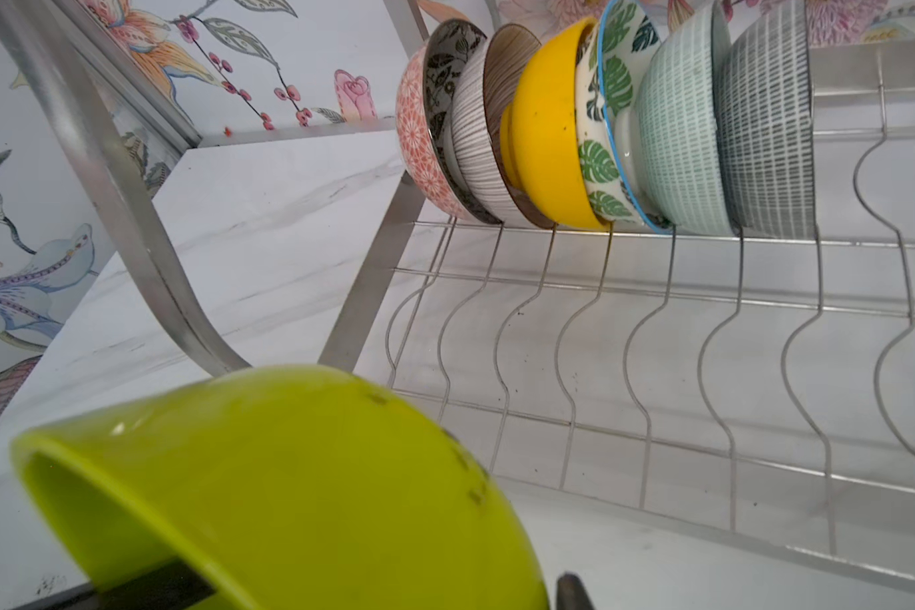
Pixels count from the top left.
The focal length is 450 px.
In the left-right direction, the leaf-print bowl seen at (x=425, y=93) is displaced from the claw by 0.05 m left.
Projected onto the approach axis, the distance from the fingertips to the leaf-print bowl seen at (x=425, y=93) comes to 0.23 m.
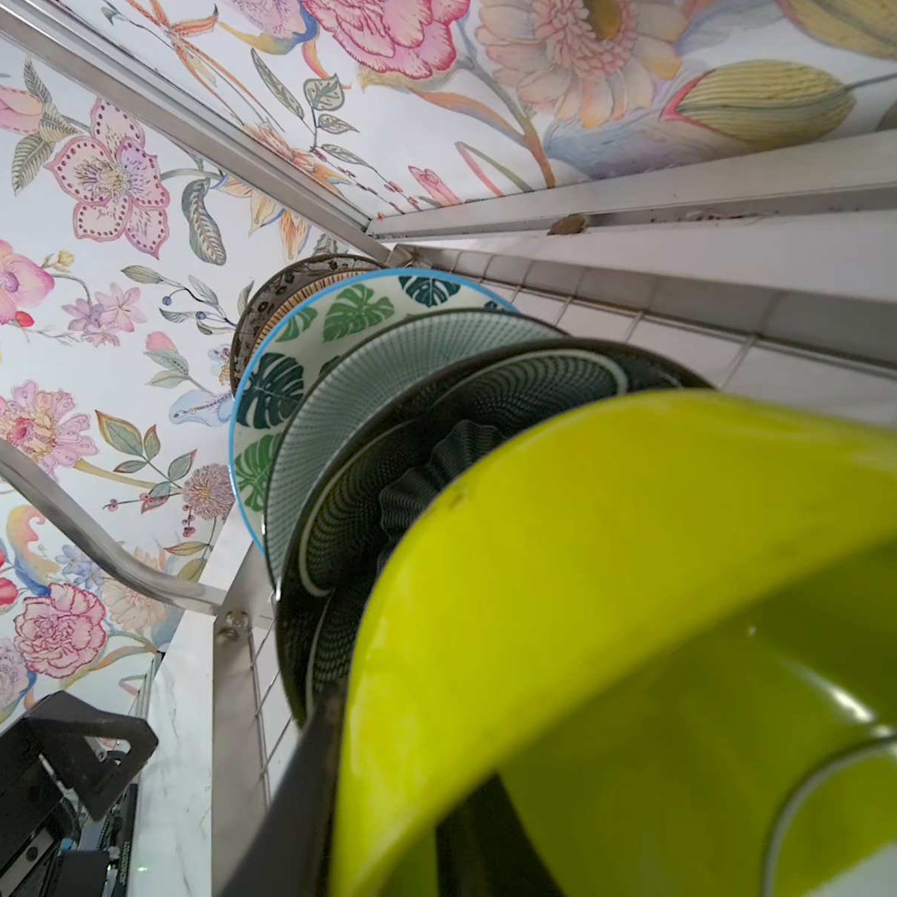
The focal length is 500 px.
In the left-right direction, the dish rack seen at (x=884, y=278) is displaced from the claw by 0.14 m right.
Projected onto the approach axis, the distance from the fingertips to the dish rack seen at (x=884, y=278) comes to 0.09 m.
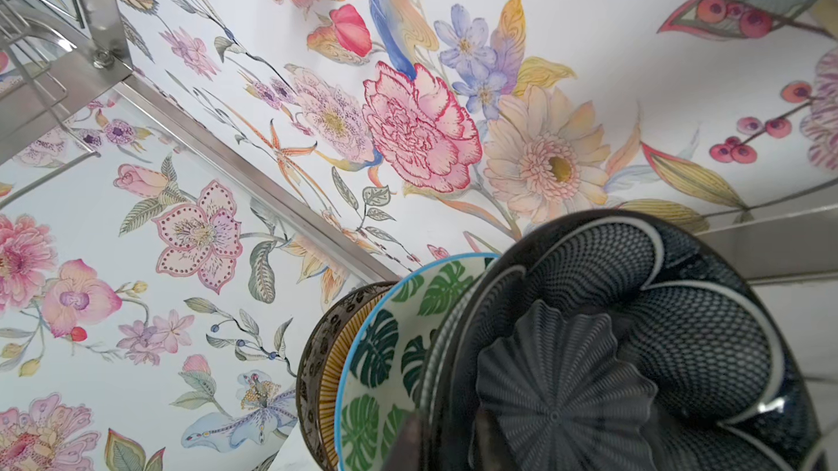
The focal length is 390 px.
In the left-right direction, the leaf-print bowl seen at (x=382, y=376) is displaced from the claw by 0.03 m left.
Projected onto the approach axis, the distance from the fingertips to the leaf-print bowl seen at (x=382, y=376) comes to 0.05 m.
